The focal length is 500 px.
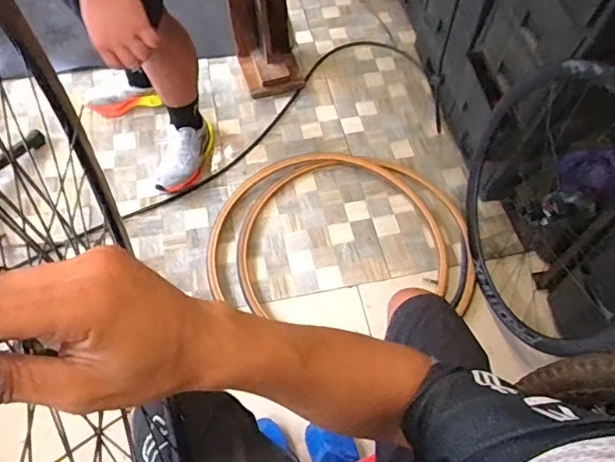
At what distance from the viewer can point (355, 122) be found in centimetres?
162.8

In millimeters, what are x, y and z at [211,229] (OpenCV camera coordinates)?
(-264, -5, 1378)

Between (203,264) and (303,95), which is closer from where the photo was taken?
(203,264)

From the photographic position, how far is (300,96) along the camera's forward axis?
5.444ft

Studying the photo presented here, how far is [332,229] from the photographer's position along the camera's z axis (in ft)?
4.606

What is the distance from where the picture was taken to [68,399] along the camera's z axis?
0.238 metres

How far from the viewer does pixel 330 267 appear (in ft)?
4.402

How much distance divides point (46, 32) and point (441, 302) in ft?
5.157

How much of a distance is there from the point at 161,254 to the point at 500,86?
1.015 m

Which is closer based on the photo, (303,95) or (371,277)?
(371,277)

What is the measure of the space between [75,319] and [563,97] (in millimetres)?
1036

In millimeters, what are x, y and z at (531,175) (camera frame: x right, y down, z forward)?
(538, -132, 1187)

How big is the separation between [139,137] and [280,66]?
1.690 feet

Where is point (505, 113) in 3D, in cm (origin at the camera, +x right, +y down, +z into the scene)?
(51.4, -30.4, 128.2)

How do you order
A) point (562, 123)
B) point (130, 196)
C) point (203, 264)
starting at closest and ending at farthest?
1. point (562, 123)
2. point (203, 264)
3. point (130, 196)

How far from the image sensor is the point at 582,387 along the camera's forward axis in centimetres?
79.8

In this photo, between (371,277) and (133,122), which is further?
(133,122)

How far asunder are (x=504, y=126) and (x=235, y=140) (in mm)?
804

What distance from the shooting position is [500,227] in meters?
1.399

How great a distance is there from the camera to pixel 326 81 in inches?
68.36

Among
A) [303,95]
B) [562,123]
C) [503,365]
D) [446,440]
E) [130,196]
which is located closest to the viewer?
[446,440]

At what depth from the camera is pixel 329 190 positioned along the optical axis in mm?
1474

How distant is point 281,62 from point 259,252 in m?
0.711
